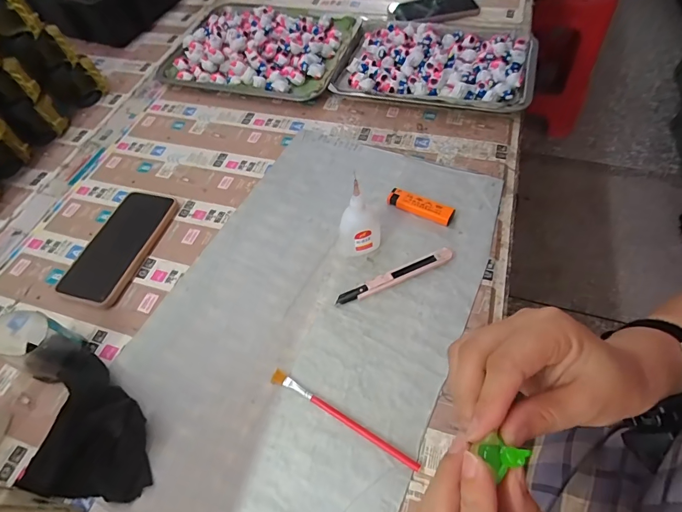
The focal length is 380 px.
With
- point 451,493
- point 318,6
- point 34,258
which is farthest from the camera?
point 318,6

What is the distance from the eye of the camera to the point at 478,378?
0.20 m

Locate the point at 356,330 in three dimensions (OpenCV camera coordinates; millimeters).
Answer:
(16, 75, 381)

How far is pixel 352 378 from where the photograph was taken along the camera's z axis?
356mm

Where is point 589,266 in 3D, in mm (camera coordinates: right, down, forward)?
(788, 34, 1196)

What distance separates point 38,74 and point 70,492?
1.948 ft

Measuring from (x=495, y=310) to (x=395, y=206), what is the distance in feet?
0.55

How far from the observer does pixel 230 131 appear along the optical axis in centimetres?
58.1

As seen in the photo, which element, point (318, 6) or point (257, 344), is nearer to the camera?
point (257, 344)

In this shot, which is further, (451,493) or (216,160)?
(216,160)

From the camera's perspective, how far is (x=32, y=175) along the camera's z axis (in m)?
0.56

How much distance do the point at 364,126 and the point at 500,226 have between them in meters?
0.25

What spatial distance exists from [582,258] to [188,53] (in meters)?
1.24

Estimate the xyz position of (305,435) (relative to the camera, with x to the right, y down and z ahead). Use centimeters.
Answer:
(-3.1, 15.8, 33.2)

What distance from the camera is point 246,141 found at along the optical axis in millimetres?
568

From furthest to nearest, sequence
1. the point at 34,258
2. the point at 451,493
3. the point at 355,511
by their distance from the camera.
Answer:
the point at 34,258 > the point at 355,511 > the point at 451,493

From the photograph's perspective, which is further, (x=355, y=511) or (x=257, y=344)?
(x=257, y=344)

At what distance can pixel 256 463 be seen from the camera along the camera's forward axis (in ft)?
1.06

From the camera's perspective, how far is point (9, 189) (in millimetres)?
549

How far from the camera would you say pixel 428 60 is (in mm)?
578

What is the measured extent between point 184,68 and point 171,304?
1.495 feet

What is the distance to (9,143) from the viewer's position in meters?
0.54

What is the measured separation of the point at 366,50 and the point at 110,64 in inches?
18.90
